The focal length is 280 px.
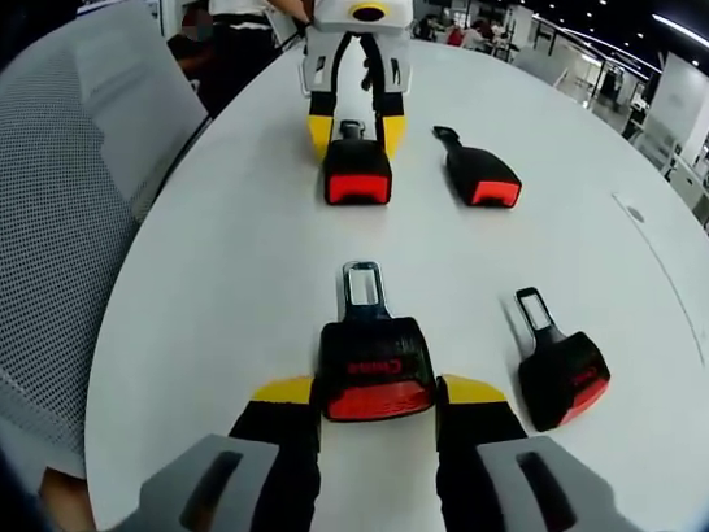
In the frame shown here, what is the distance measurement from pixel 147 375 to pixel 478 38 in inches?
208.44

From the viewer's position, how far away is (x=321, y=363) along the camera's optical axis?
118 millimetres

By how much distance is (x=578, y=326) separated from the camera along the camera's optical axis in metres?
0.15

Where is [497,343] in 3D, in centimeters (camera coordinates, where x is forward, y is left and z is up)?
(14.3, -8.5, -4.6)

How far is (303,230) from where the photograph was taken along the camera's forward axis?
19.3 centimetres

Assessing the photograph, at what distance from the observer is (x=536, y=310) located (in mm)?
147

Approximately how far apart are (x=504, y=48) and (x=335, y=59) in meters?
5.11

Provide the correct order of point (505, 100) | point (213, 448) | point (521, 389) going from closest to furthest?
point (213, 448) < point (521, 389) < point (505, 100)

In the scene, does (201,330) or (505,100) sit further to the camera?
(505,100)

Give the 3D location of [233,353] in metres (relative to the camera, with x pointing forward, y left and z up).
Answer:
(0.134, 0.066, -0.047)

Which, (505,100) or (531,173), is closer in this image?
(531,173)

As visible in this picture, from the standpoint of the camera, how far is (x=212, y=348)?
0.442 ft

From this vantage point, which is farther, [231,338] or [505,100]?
[505,100]

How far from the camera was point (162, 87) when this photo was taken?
227 millimetres

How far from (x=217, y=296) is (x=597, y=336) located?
0.886 ft

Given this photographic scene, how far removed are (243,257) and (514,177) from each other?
8.93 inches

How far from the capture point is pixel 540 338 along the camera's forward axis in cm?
13.0

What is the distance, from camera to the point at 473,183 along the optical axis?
0.657 feet

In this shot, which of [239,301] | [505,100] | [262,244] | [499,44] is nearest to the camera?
[239,301]

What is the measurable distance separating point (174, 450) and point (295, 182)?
0.22 metres

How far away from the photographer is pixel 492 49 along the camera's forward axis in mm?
3111

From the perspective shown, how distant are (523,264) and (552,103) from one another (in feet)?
2.51

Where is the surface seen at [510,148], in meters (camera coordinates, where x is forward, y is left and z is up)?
(0.305, -0.210, 0.159)
